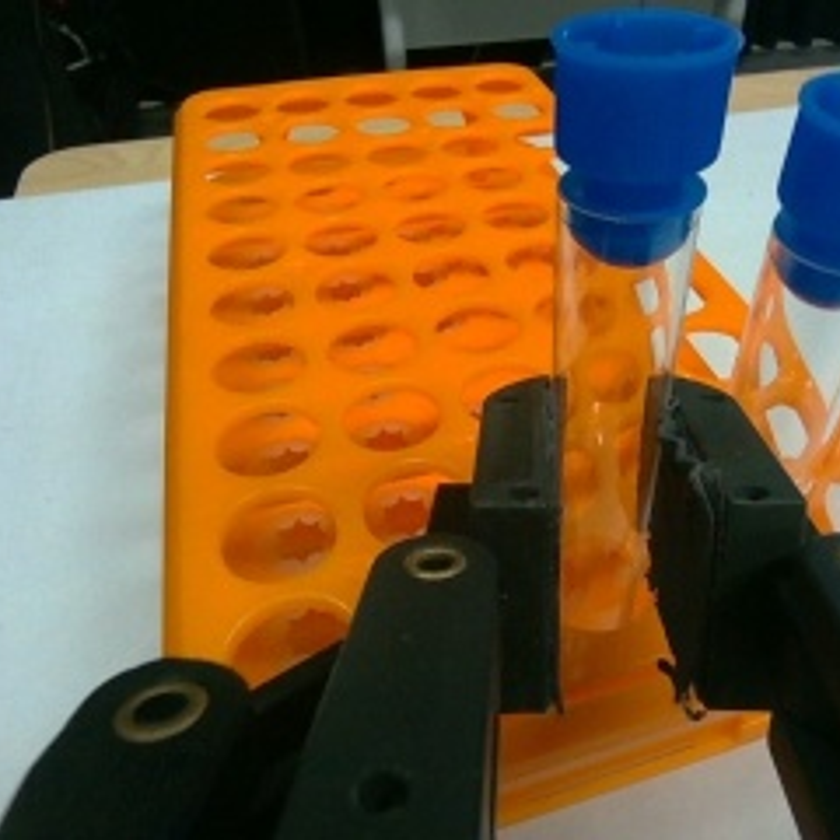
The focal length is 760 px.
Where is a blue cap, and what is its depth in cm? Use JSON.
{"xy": [649, 61], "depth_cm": 5.6}
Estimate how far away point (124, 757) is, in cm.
5.3
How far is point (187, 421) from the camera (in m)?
0.141
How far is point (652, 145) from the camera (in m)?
0.060
